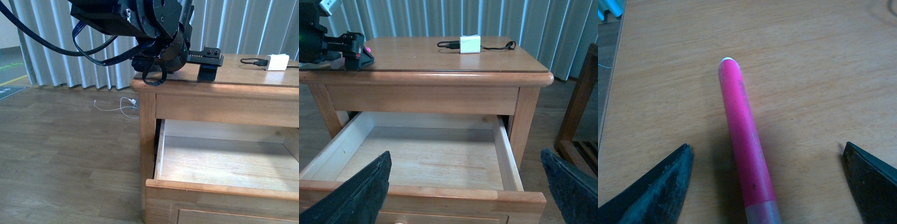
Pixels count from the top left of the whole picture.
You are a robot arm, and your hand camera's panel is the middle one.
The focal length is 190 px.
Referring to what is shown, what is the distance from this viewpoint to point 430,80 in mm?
332

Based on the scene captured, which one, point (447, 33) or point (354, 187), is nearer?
point (354, 187)

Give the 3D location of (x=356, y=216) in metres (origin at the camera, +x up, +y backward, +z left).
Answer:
(-0.039, -0.070, 0.035)

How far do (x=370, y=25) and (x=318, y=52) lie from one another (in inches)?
52.62

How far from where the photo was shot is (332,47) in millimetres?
290

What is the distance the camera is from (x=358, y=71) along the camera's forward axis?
34.7cm

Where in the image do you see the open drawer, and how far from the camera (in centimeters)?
[504, 145], 35.4 centimeters

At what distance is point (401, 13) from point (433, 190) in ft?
4.887

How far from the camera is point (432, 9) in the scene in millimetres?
1397

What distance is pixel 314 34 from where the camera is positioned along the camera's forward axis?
271 millimetres

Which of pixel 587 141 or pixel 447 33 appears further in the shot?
pixel 447 33

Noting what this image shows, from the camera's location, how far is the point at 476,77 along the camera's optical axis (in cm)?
32.5

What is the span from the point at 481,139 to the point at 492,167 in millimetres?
90

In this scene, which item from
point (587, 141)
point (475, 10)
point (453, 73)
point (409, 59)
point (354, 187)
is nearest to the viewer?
point (354, 187)

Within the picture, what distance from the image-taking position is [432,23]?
1451mm

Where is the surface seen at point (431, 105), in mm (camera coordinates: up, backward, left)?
(18, -371, 34)

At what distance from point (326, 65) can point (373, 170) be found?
381 mm

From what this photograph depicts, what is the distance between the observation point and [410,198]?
231 mm
